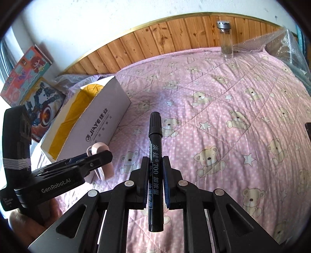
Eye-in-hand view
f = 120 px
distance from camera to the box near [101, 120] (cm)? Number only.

30.0

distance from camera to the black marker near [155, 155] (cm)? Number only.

11.7

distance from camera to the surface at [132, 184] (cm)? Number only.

7.6

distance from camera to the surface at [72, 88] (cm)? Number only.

68.5

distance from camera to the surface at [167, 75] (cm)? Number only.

45.5

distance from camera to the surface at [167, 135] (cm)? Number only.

28.4

